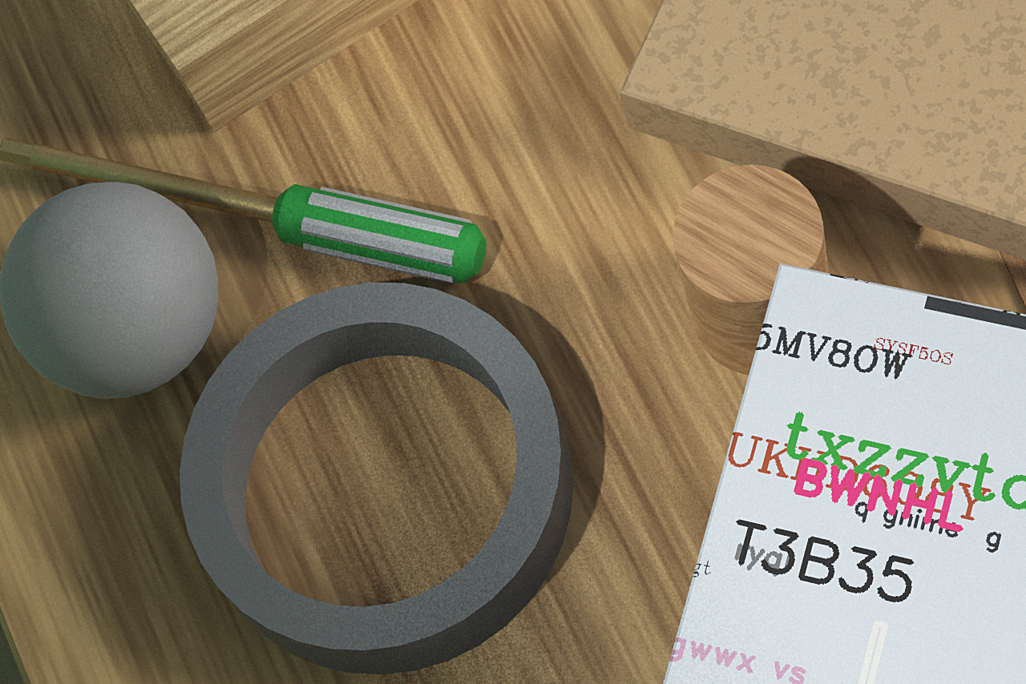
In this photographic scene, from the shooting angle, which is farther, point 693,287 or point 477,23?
point 477,23

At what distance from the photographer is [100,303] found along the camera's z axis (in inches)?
26.66

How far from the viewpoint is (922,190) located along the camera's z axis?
2.245 ft

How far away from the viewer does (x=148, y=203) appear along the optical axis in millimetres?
692

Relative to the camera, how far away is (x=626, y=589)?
0.684 m

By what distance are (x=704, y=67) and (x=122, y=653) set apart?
0.215 meters

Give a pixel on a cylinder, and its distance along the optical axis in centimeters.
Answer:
(742,253), 65.7 centimeters

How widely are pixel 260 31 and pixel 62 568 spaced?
0.152 m

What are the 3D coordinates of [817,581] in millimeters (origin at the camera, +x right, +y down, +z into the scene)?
(68, 54, 604)

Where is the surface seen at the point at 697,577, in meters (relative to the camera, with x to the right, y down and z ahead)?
(0.042, 0.053, 0.609)

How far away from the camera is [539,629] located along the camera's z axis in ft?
2.241

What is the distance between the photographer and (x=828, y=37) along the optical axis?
70.4 cm

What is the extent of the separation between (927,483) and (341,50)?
232 mm

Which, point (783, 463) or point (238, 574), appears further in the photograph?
point (238, 574)

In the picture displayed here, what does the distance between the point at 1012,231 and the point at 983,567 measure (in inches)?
4.58

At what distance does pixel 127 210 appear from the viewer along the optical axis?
27.03 inches

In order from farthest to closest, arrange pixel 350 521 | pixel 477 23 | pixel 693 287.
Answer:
1. pixel 477 23
2. pixel 350 521
3. pixel 693 287

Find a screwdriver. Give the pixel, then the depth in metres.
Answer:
(299, 215), 0.718 metres

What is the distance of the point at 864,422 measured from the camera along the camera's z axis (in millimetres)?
616
